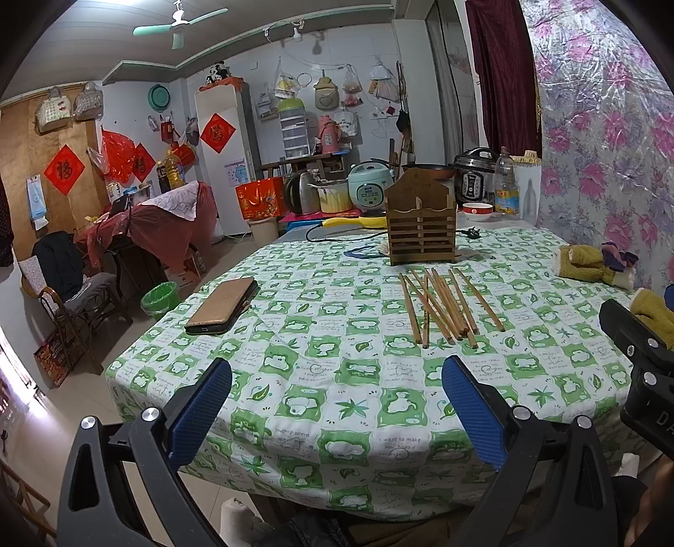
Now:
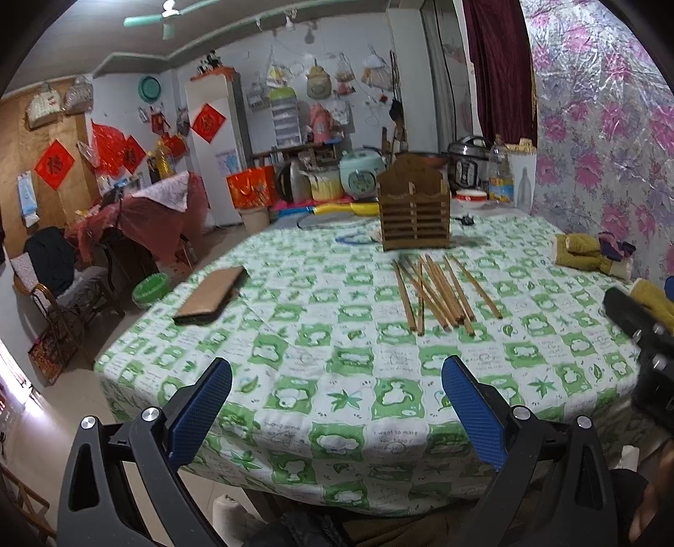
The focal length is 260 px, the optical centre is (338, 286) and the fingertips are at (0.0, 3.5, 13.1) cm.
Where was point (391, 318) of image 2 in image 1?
[397, 330]
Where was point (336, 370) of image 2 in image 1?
[344, 380]
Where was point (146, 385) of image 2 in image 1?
[158, 392]
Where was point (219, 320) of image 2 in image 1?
[231, 330]
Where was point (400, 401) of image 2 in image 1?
[404, 409]
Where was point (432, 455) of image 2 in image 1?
[434, 462]
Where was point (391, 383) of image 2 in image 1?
[397, 393]
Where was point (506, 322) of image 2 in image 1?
[508, 335]
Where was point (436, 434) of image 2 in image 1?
[438, 442]
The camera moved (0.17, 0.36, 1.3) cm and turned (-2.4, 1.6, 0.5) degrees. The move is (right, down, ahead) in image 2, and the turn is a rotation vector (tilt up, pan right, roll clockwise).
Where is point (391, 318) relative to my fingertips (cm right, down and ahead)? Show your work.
Same point in image 1: (397, 330)
Lens distortion: small
With the camera's turn undone = (397, 330) rotated by (2.4, -1.6, -0.5) degrees = (389, 318)
Parallax in x = 389 - 391 = -2 px, too small to triangulate
Depth ≈ 31.4 cm
Right of the camera ≈ 6.6 cm
Down from the camera ≈ 3.9 cm
From the fingertips = (right, down, depth) - fingertips = (6.6, 3.9, 31.4) - (0.0, 3.5, 13.1) = (6.6, 0.4, 18.3) cm
Between the fingers? no
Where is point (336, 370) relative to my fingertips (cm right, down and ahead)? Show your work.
Same point in image 1: (344, 380)
Lens distortion: small
With the camera's turn undone = (344, 380) rotated by (2.4, -1.6, -0.5) degrees = (337, 368)
Parallax in y = 368 - 370 = -2 px, too small to triangulate
Depth ≈ 23.9 cm
Right of the camera ≈ -0.2 cm
Down from the camera ≈ 8.0 cm
From the fingertips = (right, down, depth) - fingertips = (-0.2, 8.0, 23.9) - (0.0, 3.5, 13.1) = (-0.2, 4.5, 10.8) cm
Between the fingers? no
